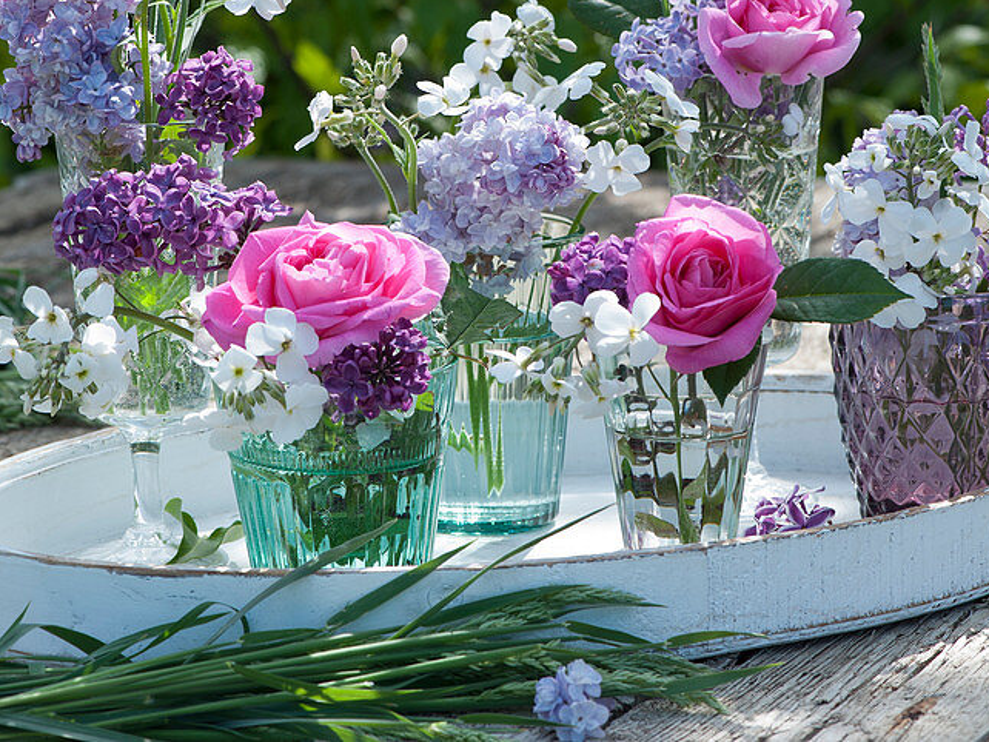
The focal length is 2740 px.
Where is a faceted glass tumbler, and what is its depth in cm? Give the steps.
Location: (758, 171)
Edges: (710, 76), (792, 354)
Size in the image = sqrt((792 - 710)^2 + (354 - 76)^2) = 290 px
Actual size: about 13.1 cm
Depth = focal length * actual size / size in the image = 2740 * 13.1 / 290 = 123.8 cm
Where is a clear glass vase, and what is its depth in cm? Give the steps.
Location: (153, 359)
Edges: (153, 130), (156, 562)
Size in the image = sqrt((156 - 153)^2 + (562 - 130)^2) = 432 px
Actual size: about 18.4 cm
Depth = focal length * actual size / size in the image = 2740 * 18.4 / 432 = 116.7 cm
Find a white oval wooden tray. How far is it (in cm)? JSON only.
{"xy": [692, 584], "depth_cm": 107.1}
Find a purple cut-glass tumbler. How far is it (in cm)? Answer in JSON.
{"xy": [937, 399], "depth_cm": 115.7}
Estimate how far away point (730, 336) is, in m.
1.063
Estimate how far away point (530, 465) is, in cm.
120.0
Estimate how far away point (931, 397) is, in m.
1.158
